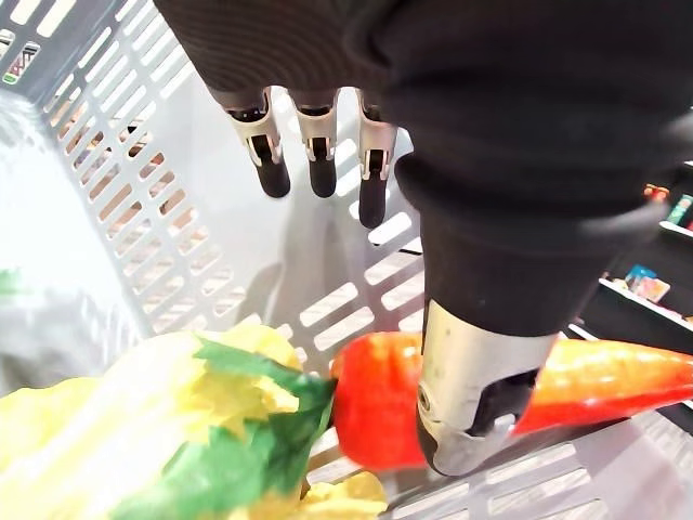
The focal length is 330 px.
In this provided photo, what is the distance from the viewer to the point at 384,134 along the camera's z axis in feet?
0.428

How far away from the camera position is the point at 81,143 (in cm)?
24.8

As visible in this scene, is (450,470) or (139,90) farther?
(139,90)

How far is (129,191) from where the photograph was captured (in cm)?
23.5

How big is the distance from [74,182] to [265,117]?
0.730ft

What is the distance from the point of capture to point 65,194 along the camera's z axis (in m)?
0.246

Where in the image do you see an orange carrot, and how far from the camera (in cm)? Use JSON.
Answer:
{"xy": [373, 405], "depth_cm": 11.2}

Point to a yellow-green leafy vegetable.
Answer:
(207, 434)

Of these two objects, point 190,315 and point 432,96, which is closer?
point 432,96

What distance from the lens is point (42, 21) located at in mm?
223

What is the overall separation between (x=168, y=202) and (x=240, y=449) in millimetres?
186

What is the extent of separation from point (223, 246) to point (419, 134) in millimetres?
177

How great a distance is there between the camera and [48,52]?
240mm

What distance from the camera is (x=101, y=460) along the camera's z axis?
0.304 ft

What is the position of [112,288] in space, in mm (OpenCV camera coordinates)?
(-173, 13, 234)

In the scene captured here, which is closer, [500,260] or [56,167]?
[500,260]

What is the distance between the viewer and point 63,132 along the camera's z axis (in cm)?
25.6

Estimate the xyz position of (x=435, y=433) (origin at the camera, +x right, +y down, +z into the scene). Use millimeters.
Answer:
(22, 46, 92)

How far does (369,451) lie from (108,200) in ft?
0.828
